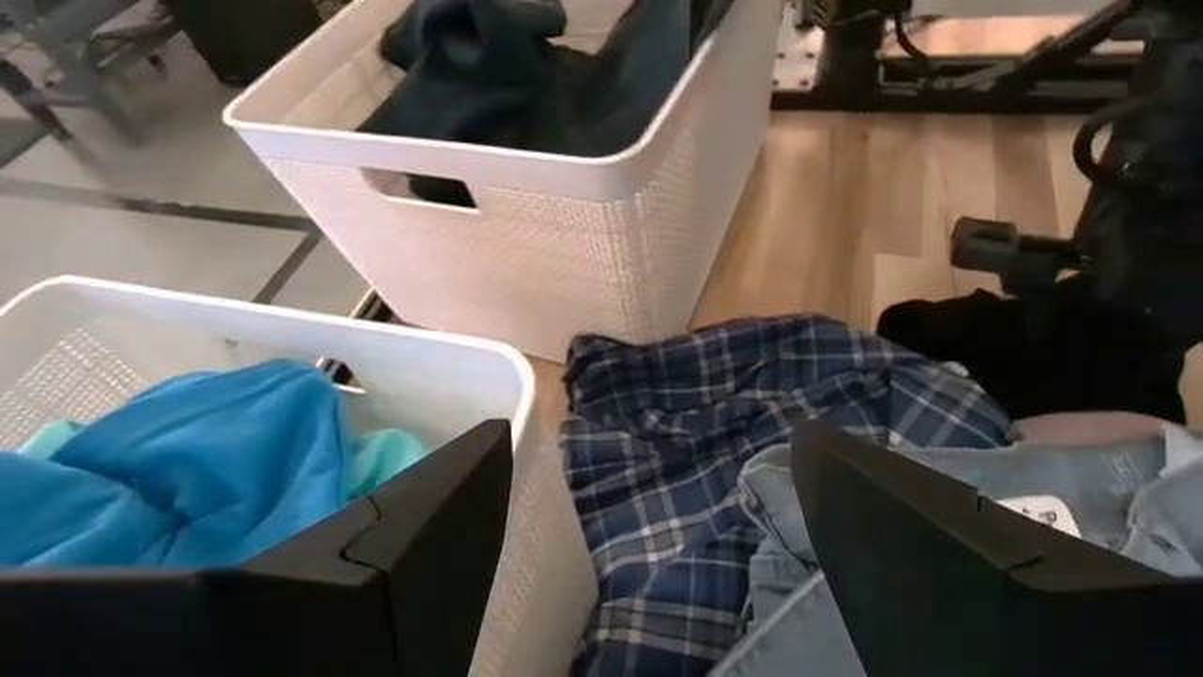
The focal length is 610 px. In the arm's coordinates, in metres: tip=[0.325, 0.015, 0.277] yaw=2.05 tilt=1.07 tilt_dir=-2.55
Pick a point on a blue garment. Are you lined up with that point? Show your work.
Blue garment: at (683, 403)
Spot straight below the gripper: below the image
Error right in the image ~ -0.008 m
Error up in the image ~ 0.187 m
Image right, in the arm's axes = (cos(yaw), sin(yaw)) = (cos(2.05), sin(2.05)) = (-0.461, 0.887)
Image up, in the arm's axes = (-sin(yaw), cos(yaw)) = (-0.887, -0.461)
Move = error right * image right + error up * image up = -0.008 * (-0.461, 0.887) + 0.187 * (-0.887, -0.461) = (-0.162, -0.093) m
New position = tip + move = (0.325, 0.015) + (-0.162, -0.093) = (0.163, -0.078) m
Length of the move = sqrt((-0.162)**2 + (-0.093)**2) = 0.187 m
Lined up (within 0.02 m)? 0.187 >= 0.02, so no
